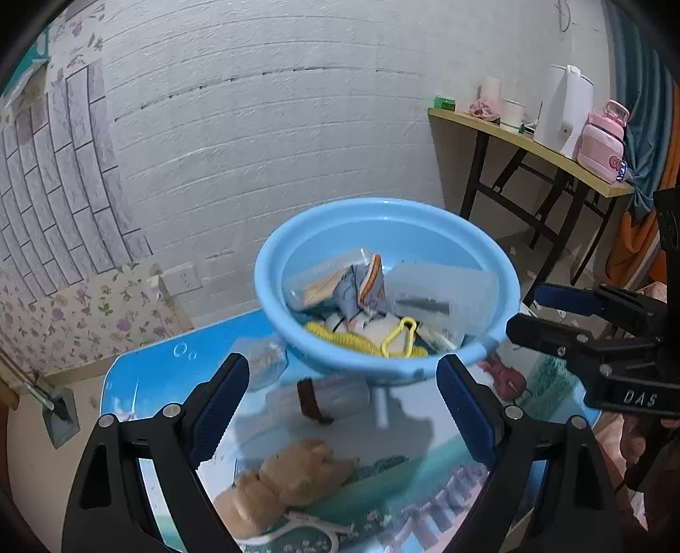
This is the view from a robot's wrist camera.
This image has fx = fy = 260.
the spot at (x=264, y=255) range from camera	0.24 m.
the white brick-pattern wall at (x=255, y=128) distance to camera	0.53 m.
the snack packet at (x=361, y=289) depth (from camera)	0.19 m.
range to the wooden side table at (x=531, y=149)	0.41 m.
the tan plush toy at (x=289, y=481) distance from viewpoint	0.14 m.
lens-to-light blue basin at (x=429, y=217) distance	0.32 m.
